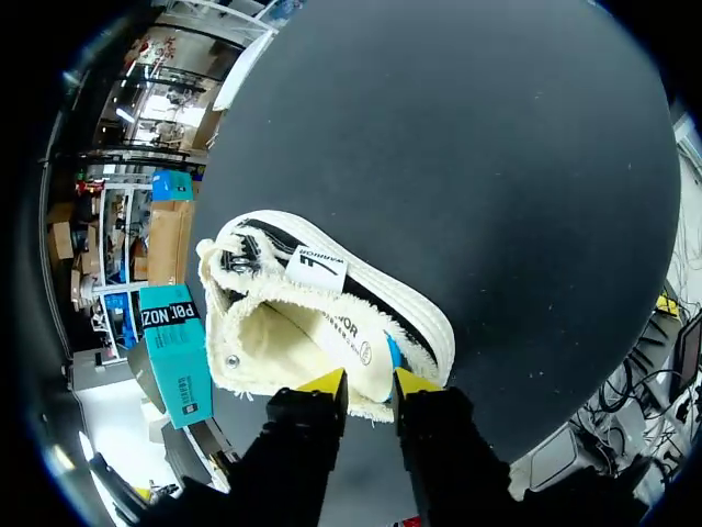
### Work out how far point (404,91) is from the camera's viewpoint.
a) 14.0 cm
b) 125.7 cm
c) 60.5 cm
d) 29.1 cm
a)

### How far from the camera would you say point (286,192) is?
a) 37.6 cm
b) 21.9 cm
b)

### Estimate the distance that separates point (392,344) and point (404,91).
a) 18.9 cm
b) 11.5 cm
a)

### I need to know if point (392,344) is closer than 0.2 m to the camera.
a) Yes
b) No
a)

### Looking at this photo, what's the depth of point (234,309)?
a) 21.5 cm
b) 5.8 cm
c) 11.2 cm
c)

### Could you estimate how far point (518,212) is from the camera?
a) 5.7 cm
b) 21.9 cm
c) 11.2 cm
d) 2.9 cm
c)

